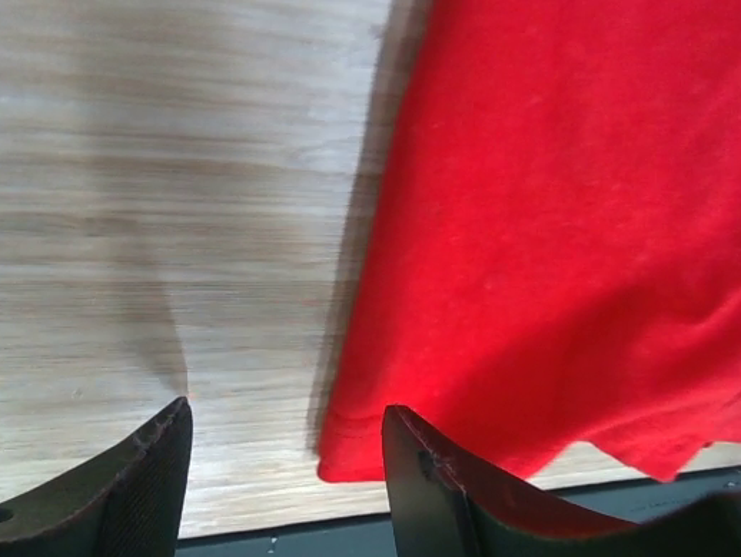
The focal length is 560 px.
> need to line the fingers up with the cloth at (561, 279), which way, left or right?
Right.
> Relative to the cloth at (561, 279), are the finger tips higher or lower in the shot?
Lower.
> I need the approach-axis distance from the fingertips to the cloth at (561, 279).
35 millimetres.
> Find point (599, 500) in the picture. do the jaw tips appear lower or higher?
Higher.
